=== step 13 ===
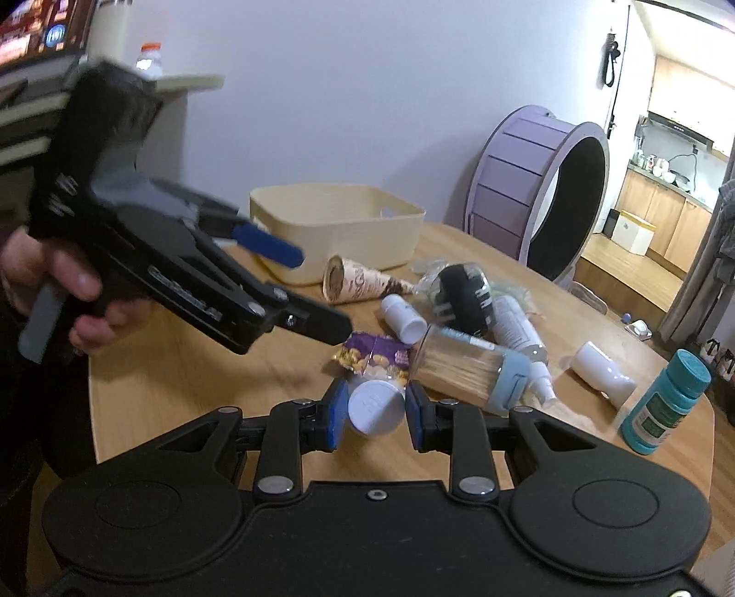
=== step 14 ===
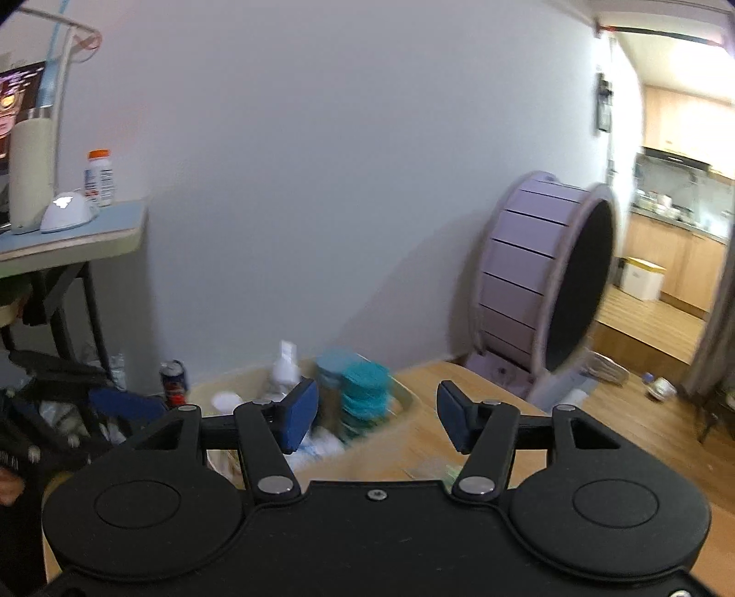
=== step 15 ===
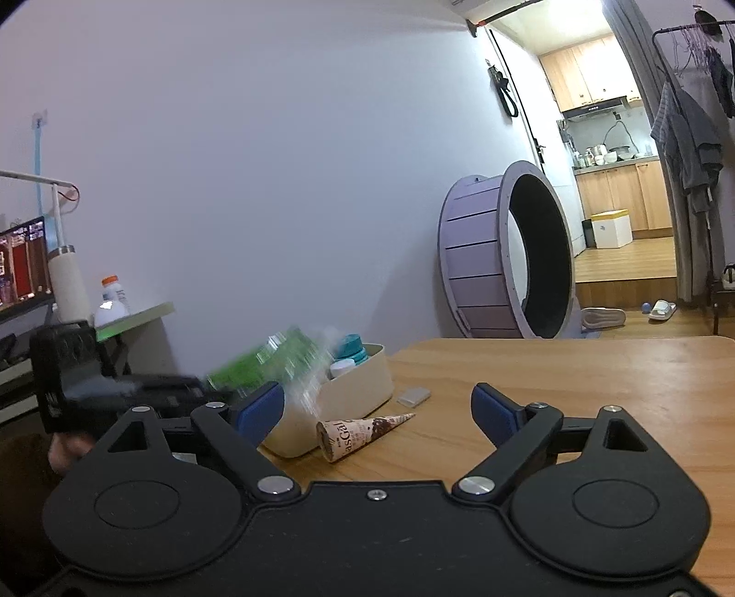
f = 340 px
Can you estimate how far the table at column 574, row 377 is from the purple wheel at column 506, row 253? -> 813 millimetres
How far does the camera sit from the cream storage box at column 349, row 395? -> 398 millimetres
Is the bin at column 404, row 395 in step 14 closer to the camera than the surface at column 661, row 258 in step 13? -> yes
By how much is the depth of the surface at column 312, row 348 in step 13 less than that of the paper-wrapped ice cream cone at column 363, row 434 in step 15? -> 74 millimetres
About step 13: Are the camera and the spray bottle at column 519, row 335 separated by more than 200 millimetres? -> yes
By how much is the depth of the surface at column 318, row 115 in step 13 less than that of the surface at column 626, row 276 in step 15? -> 867 millimetres
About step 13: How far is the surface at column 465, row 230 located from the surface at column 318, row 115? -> 708 millimetres
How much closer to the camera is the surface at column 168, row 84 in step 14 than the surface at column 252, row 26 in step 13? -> 88 millimetres
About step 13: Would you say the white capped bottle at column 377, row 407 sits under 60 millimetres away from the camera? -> no
